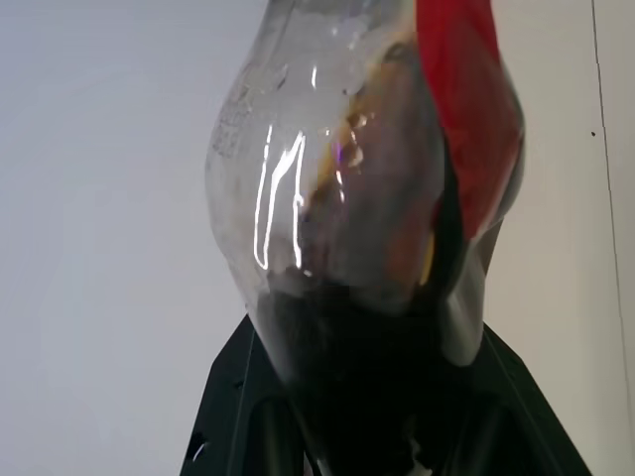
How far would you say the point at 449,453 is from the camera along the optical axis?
6.6 centimetres

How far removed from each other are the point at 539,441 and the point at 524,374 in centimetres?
1.4

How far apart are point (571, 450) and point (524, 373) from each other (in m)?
0.015

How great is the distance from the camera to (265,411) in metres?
0.062

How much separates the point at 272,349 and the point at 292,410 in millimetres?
11

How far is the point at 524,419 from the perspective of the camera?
0.206 feet

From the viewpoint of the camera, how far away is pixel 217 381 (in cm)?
6.7

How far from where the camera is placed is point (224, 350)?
7.4 centimetres

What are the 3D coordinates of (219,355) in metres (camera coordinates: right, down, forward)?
(-0.018, 0.021, 0.073)

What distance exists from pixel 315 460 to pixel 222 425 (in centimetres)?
1.8

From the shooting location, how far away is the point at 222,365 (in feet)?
0.230

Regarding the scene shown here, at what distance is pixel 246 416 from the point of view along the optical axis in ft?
0.198

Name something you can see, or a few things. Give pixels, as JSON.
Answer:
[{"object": "drink", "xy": [367, 297]}]

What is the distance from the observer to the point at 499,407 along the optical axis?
6.6cm

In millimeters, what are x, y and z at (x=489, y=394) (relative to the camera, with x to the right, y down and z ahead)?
(31, 27, 68)
